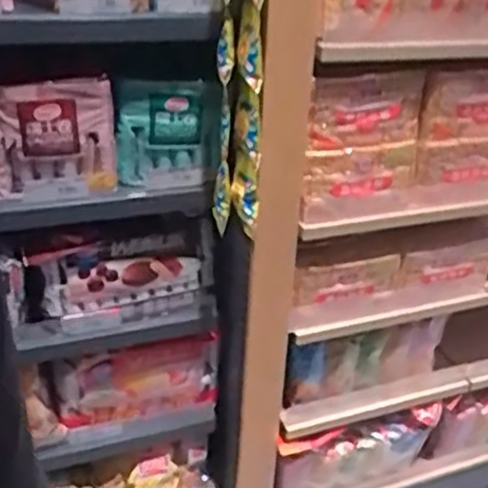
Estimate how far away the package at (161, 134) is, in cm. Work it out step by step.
Edges: (168, 81), (168, 188)
True size ≈ 16.7 cm
Size in pixels = 188 - 81 = 107 px
Focal length ≈ 720 px
Distance from the camera = focal length * true size / size in pixels = 720 * 16.7 / 107 = 112.4 cm
